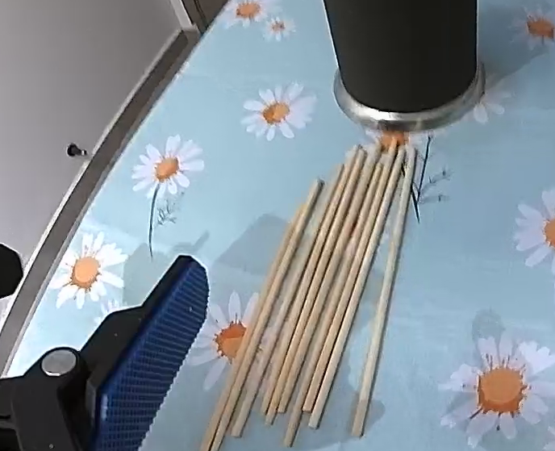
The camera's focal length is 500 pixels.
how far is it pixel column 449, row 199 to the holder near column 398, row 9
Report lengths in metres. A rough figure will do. 0.13
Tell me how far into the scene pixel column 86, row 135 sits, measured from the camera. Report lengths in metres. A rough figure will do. 1.69
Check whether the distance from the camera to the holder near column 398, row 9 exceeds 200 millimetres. yes
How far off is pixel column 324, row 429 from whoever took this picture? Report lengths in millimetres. 259
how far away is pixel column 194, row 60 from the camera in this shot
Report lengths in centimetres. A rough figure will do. 46
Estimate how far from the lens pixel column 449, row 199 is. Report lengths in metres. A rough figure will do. 0.31
